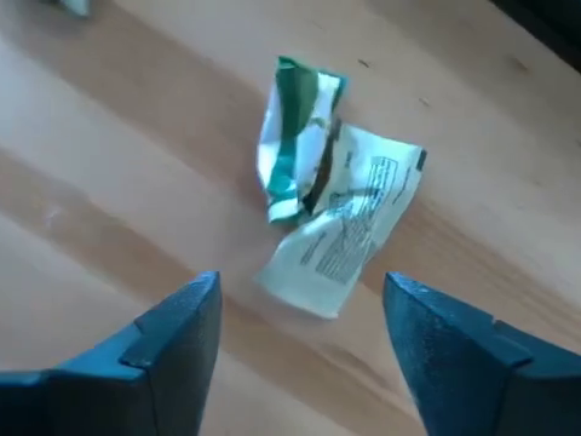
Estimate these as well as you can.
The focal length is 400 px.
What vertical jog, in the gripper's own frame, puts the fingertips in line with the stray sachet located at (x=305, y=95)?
Up: 2.0 in.
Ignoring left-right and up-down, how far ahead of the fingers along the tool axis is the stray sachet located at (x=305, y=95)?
0.8 in.
